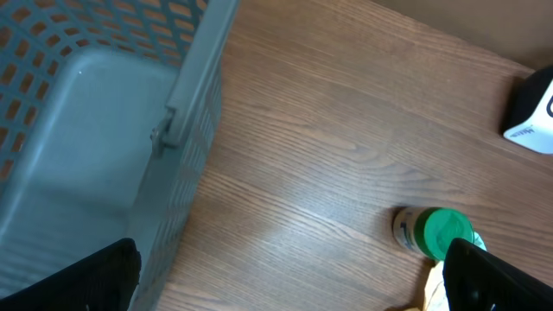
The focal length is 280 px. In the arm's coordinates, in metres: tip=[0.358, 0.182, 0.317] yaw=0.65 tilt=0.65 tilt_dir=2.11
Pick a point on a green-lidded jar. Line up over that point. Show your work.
Green-lidded jar: pixel (427, 227)
Spot straight below the gripper: (257, 219)
Error right in the image ≈ 0.173 m
Error up in the image ≈ -0.002 m
Image right, in the arm's axes = (cos(yaw), sin(yaw)) = (cos(0.65), sin(0.65)) = (0.796, 0.605)
Image up, in the arm's axes = (-sin(yaw), cos(yaw)) = (-0.605, 0.796)
Move = error right × image right + error up × image up = 0.173 × (0.796, 0.605) + (-0.002) × (-0.605, 0.796) = (0.139, 0.103) m
New position = tip + move = (0.358, 0.182) + (0.139, 0.103) = (0.497, 0.285) m
Length of the move = √(0.139² + 0.103²) = 0.173 m
Lined up to begin with (within 0.02 m)? 0.173 ≥ 0.02, so no
